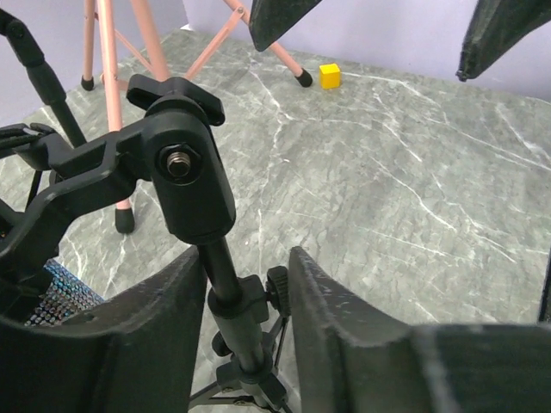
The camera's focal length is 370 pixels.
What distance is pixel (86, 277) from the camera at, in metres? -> 0.359 m.
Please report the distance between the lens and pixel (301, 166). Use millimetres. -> 447 mm.
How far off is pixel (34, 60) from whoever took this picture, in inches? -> 13.7 in.
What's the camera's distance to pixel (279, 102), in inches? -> 21.4 in.
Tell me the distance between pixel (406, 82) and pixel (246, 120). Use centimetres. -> 24.5 cm.
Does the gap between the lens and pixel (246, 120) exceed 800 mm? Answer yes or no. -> No.
